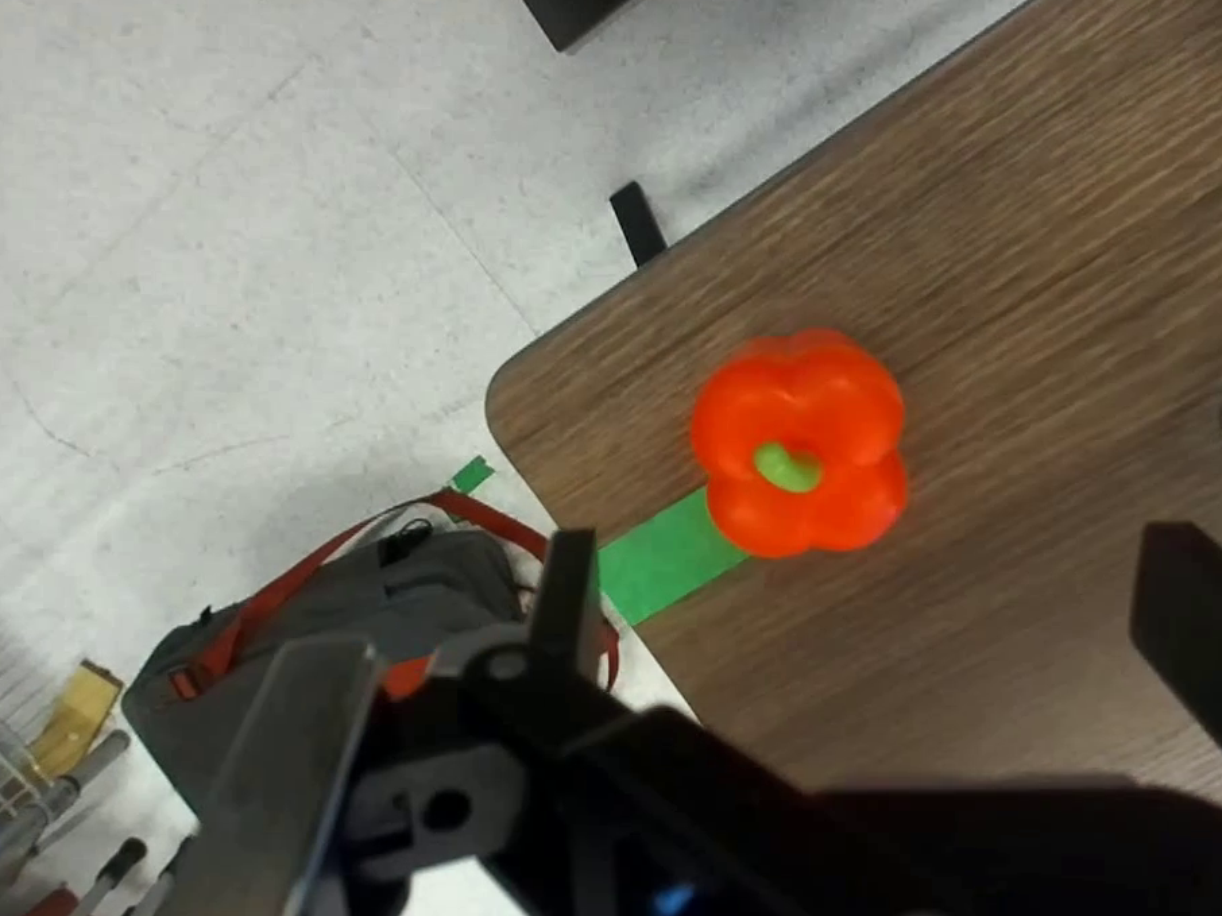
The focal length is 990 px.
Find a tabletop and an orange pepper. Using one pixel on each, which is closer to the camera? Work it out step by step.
Tabletop: at (1045, 321), depth ~ 25.2 cm
Orange pepper: at (797, 444), depth ~ 20.3 cm
Compare the depths: 20.3 < 25.2
Closer: orange pepper
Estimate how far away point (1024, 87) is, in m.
0.238
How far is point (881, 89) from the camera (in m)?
0.874
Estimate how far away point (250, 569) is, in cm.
103.5
